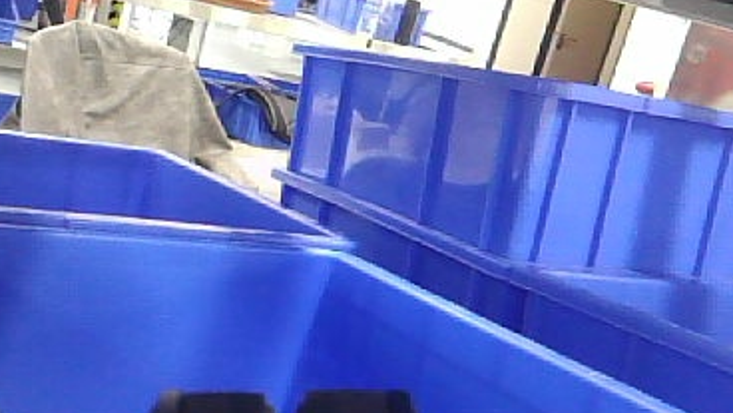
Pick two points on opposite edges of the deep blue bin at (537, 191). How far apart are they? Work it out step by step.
Actual span ≈ 14.6 cm
Edges: (527, 259), (554, 82)
Span in the image = √((554 - 527)² + (259 - 82)²) = 179 px
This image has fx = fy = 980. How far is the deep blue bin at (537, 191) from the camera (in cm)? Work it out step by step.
Distance = focal length × actual span / span in the image = 980 × 14.6 / 179 = 79.9 cm
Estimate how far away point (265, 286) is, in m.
0.687
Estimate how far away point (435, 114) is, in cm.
89.6
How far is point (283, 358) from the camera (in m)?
0.703
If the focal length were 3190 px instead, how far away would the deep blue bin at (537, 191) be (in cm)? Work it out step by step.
Distance = focal length × actual span / span in the image = 3190 × 14.6 / 179 = 260.2 cm
